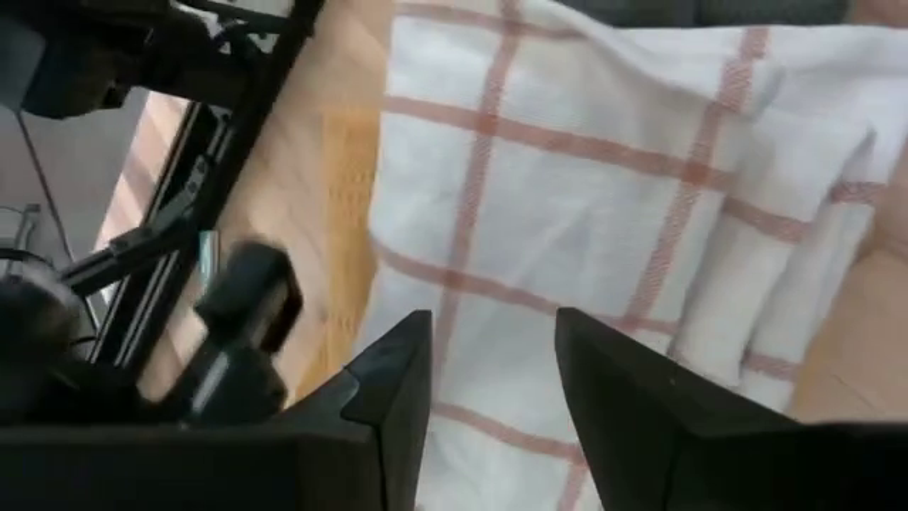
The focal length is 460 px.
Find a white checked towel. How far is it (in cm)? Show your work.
Pixel: (610, 156)
Opposite edges: (376, 246), (837, 285)
Size in the image = √((837 - 376)² + (285 - 246)²) = 463 px
True size ≈ 17.3 cm
Distance = focal length · true size / size in the image = 460 · 17.3 / 463 = 17.2 cm
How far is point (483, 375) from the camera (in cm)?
21.5
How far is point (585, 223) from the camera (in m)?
0.18
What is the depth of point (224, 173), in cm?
36.5
